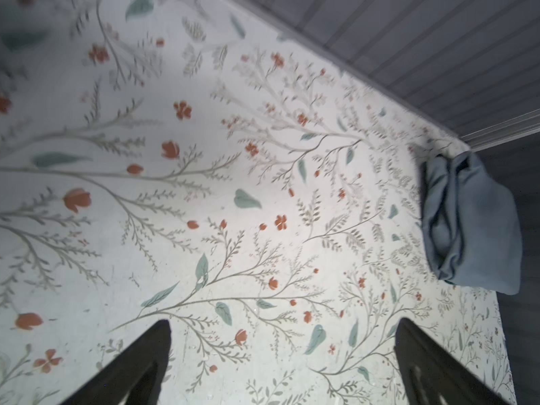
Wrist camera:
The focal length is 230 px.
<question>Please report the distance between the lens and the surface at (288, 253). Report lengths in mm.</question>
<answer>249mm</answer>
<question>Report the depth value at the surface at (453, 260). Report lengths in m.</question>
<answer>0.359m</answer>
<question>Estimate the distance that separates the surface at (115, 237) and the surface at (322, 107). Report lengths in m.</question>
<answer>0.279m</answer>
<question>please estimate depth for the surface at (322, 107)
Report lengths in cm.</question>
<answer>31.7cm</answer>
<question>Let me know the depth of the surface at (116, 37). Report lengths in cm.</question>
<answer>20.2cm</answer>
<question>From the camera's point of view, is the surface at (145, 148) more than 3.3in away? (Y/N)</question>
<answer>Y</answer>
